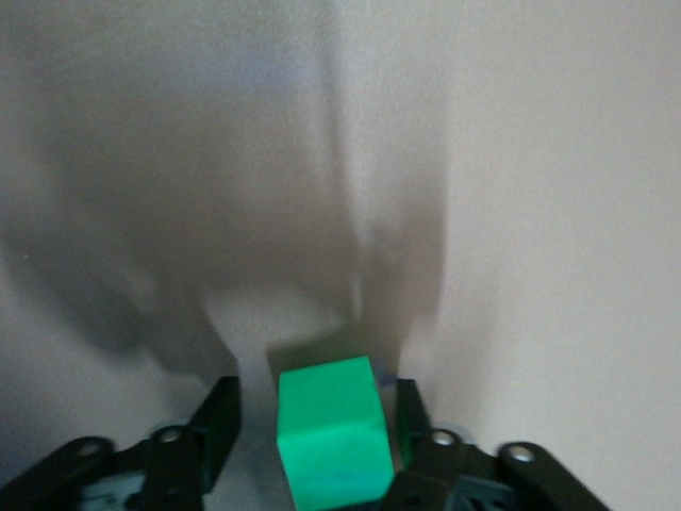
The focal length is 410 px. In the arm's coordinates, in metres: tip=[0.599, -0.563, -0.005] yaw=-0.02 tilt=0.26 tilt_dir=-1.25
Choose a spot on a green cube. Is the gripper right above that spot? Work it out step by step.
Green cube: pixel (332, 433)
Where the gripper would land: (317, 415)
Error right in the image ≈ 0.005 m
Error up in the image ≈ 0.023 m, ignoring height (the point only appears below the landing spot because of the viewpoint)
Image right, in the arm's axes = (cos(yaw), sin(yaw)) = (cos(-0.02), sin(-0.02)) = (1.000, -0.020)
Image up, in the arm's axes = (-sin(yaw), cos(yaw)) = (0.020, 1.000)
Move = error right · image right + error up · image up = 0.005 · (1.000, -0.020) + 0.023 · (0.020, 1.000) = (0.005, 0.023) m
New position = tip + move = (0.599, -0.563) + (0.005, 0.023) = (0.604, -0.540) m
Distance to move = √(0.005² + 0.023²) = 0.024 m
Lined up (within 0.02 m)? 0.024 ≥ 0.02, so no
